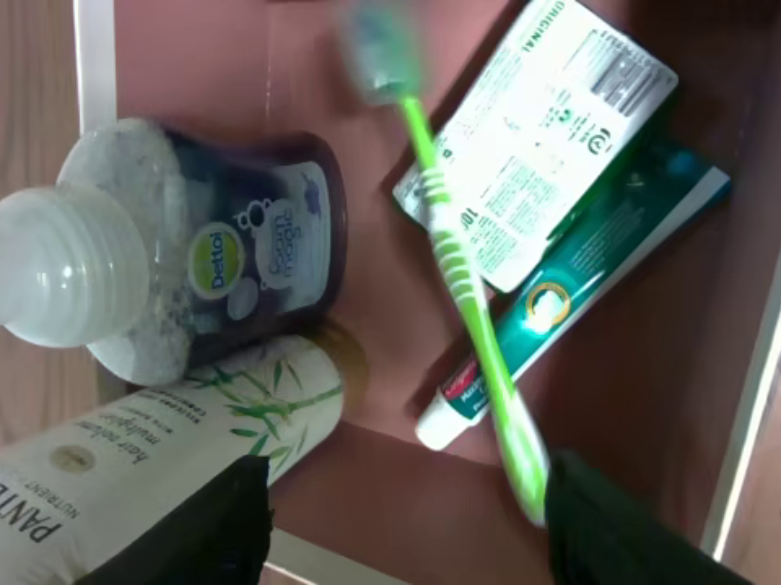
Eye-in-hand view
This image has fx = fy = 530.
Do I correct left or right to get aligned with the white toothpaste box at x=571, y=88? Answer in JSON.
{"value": "right"}
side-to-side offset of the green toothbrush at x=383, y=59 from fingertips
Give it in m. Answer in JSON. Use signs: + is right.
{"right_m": -0.005}
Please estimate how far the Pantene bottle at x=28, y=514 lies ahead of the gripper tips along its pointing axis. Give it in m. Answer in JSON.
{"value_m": 0.015}
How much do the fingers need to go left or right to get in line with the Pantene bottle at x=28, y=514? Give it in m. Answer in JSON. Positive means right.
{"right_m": -0.084}
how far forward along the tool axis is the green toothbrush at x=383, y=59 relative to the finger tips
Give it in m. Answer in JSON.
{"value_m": 0.150}
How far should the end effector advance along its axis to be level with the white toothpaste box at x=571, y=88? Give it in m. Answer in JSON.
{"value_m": 0.101}
